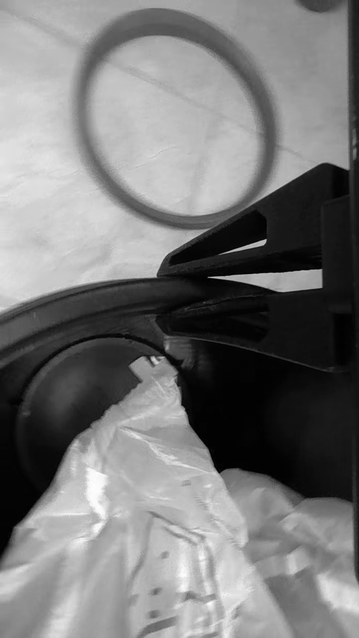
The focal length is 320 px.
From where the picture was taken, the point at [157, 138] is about 37.9 cm away.
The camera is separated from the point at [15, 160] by 32.6 cm.
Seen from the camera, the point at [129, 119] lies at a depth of 36.7 cm.
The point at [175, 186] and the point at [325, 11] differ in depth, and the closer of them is the point at [175, 186].
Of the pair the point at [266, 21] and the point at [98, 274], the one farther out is the point at [266, 21].
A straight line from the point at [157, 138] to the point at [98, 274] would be 18.0 cm long.
